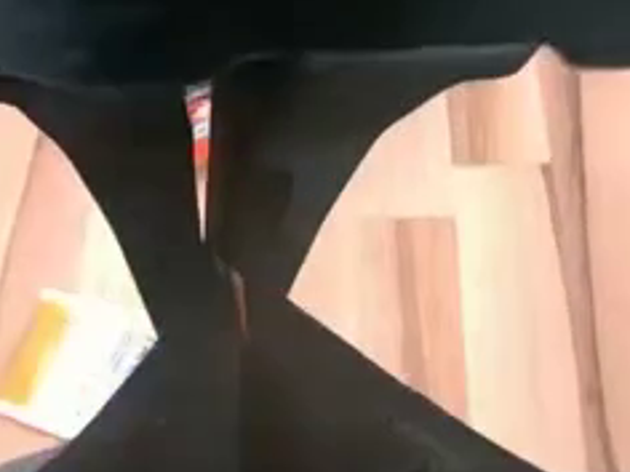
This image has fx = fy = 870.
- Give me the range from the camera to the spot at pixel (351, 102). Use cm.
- 11.4 cm.
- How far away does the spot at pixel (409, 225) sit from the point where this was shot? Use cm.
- 43.3 cm.
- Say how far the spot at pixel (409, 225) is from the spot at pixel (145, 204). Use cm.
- 32.2 cm.
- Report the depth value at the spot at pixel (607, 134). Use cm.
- 45.0 cm.
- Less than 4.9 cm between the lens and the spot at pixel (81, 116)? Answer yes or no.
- No.
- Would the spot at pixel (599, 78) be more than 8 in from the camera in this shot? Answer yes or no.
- Yes.
